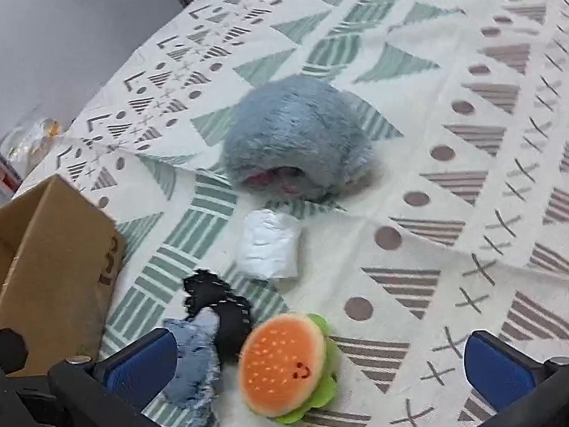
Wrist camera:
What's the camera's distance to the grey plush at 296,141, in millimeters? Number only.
265
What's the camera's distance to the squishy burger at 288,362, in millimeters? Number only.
225
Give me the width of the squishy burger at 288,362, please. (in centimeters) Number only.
5.3
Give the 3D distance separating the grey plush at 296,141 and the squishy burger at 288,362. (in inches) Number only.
5.0
